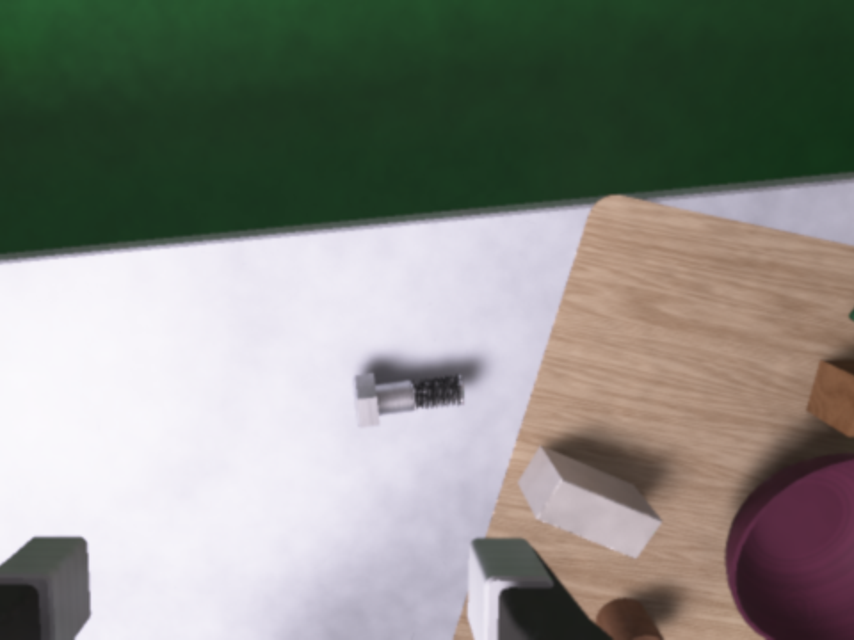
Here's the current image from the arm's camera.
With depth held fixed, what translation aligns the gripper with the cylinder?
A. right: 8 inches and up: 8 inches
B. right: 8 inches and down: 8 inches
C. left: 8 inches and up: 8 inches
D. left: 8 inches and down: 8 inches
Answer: B.
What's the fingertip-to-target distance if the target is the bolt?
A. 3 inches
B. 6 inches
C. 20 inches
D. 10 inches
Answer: D.
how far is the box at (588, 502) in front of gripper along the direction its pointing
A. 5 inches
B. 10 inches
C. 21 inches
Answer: B.
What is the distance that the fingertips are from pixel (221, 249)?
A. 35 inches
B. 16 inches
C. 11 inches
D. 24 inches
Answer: C.
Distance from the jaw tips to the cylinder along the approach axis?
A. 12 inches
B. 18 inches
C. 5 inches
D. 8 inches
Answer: A.
